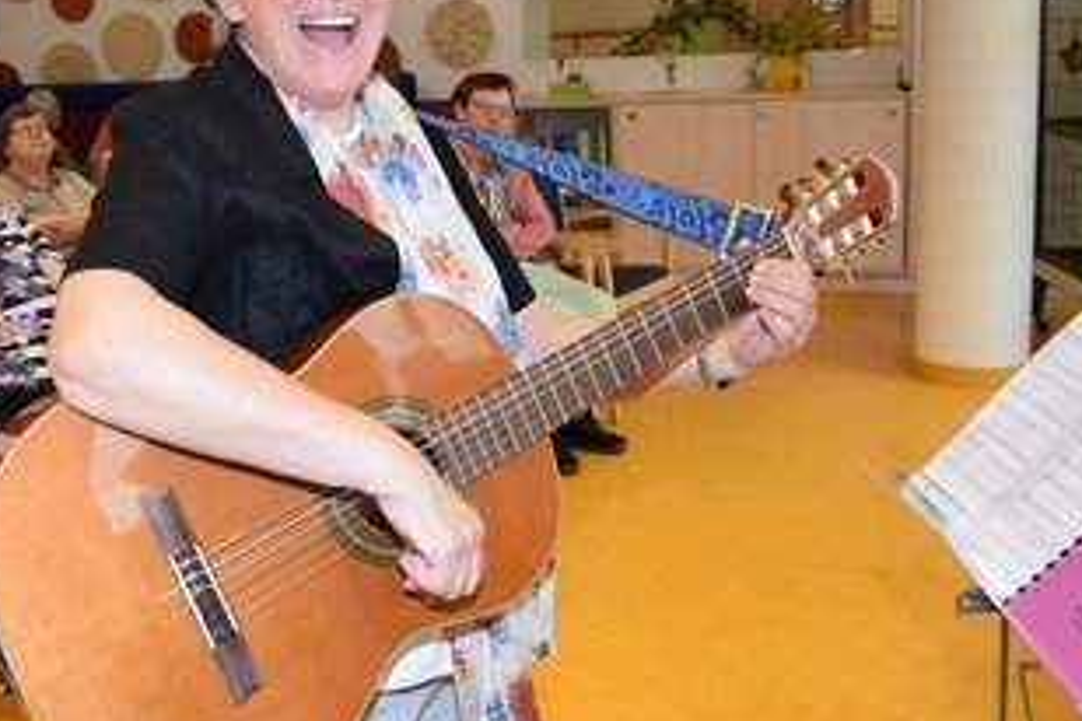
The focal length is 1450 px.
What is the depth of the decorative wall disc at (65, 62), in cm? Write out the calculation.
Edge pixels: (38, 67), (98, 67)
True span ≈ 37.9 cm
Apparent span = 98 − 38 = 60 px
Depth = focal length × true span / apparent span = 1450 × 37.9 / 60 = 915.9 cm
